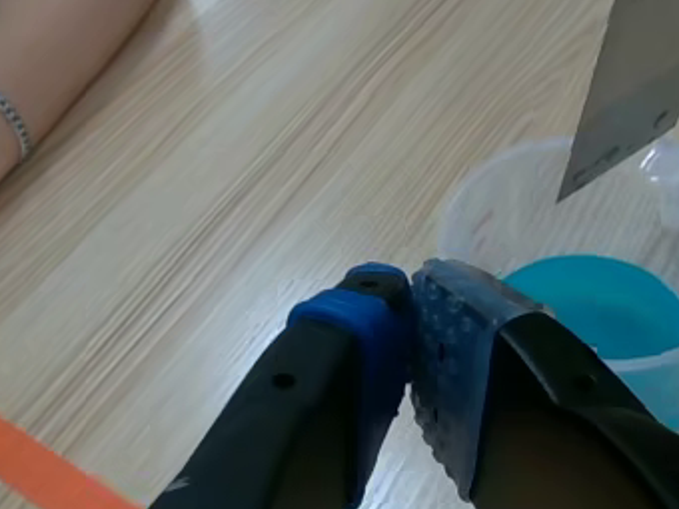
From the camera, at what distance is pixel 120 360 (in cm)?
34.0

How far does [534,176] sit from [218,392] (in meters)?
0.152

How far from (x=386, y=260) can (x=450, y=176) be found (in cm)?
5.9

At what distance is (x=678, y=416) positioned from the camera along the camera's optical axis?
24.6 centimetres

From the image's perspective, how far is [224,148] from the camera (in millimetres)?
425

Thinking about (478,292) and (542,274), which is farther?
(542,274)

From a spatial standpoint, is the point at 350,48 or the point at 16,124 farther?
the point at 350,48

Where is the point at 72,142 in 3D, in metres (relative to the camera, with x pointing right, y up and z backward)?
(-0.154, 0.064, -0.454)

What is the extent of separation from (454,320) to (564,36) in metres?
0.383

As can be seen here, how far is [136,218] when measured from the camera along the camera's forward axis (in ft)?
1.312

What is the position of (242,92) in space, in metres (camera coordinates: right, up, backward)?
(-0.056, 0.094, -0.457)

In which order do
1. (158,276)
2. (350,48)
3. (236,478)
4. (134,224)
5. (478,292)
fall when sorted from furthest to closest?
(350,48), (134,224), (158,276), (478,292), (236,478)

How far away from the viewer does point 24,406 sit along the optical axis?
332 mm

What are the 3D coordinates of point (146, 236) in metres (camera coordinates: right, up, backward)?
(-0.095, 0.009, -0.389)

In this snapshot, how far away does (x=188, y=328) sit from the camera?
0.345 meters

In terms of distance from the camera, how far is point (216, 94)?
460 mm

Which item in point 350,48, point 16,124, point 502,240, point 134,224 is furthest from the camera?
point 350,48

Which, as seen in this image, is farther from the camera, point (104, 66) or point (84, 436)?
point (104, 66)

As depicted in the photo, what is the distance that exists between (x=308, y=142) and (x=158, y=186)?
8.2 centimetres

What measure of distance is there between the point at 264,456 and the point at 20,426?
28.5 cm

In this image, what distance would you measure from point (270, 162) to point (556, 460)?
0.341 m

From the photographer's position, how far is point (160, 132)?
17.51 inches

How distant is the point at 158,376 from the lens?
0.330 metres
